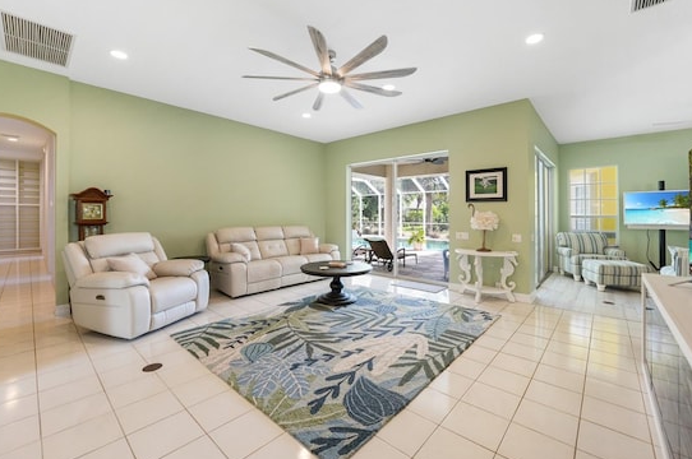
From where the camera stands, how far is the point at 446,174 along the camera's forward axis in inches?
220

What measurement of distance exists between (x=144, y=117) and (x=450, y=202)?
196 inches

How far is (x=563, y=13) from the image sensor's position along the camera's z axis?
235 cm

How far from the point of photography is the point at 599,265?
16.2 ft

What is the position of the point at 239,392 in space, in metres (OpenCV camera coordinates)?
(-0.78, 1.18, 2.22)

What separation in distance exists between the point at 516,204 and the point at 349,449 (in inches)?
156

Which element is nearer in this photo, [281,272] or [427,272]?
[281,272]

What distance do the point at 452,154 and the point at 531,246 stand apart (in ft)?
6.21

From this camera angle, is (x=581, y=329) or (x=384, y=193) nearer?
(x=581, y=329)

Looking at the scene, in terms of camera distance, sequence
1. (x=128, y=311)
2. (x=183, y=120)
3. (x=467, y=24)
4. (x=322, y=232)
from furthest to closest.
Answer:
(x=322, y=232), (x=183, y=120), (x=128, y=311), (x=467, y=24)

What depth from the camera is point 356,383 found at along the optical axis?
2.30 m

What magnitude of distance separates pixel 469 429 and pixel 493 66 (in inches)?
138

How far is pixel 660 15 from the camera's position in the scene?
7.72ft

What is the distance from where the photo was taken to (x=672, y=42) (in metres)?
2.73

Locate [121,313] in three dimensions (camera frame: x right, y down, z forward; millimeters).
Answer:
(-2235, 824, 3017)

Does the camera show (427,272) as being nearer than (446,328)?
No

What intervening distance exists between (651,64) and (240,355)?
17.5 feet

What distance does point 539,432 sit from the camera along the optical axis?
1.79 m

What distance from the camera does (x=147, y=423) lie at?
1904 mm

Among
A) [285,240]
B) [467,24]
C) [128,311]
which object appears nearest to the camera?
[467,24]

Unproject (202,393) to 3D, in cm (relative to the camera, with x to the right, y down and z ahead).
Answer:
(-104, 119, 222)

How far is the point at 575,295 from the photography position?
15.3 ft

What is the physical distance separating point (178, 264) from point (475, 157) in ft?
15.1
